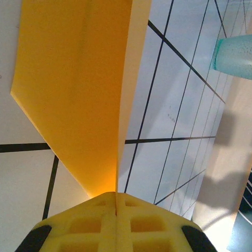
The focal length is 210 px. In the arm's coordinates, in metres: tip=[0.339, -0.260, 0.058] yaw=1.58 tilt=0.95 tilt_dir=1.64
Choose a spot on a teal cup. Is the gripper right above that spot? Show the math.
Teal cup: pixel (248, 55)
Where the gripper would land: (46, 167)
Offset right in the picture: about 0.336 m
Offset up in the picture: about 0.043 m
Picture right, in the arm's axes = (cos(yaw), sin(yaw)) = (cos(1.58), sin(1.58)) = (-0.009, 1.000)
Picture up, in the arm's axes = (-sin(yaw), cos(yaw)) = (-1.000, -0.009)
Move = offset right * picture right + offset up * picture up = 0.336 * (-0.009, 1.000) + 0.043 * (-1.000, -0.009) = (-0.046, 0.336) m
New position = tip + move = (0.339, -0.260) + (-0.046, 0.336) = (0.293, 0.076) m
Distance to move = sqrt((-0.046)^2 + 0.336^2) = 0.339 m
Lined up (within 0.02 m)? 0.339 >= 0.02, so no
